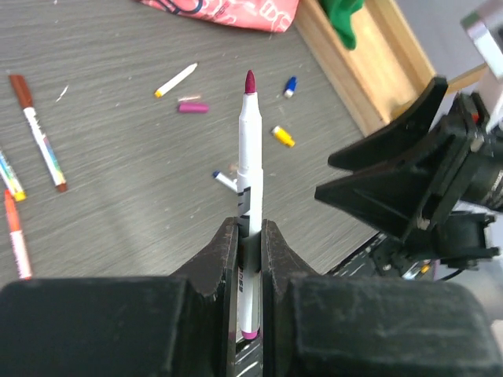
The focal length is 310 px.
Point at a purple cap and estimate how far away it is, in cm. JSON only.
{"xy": [198, 107], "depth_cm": 43.1}
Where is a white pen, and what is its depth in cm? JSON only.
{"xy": [250, 173], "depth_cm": 11.4}
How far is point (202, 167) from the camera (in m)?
0.425
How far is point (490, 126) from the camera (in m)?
0.194
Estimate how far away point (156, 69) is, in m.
0.423
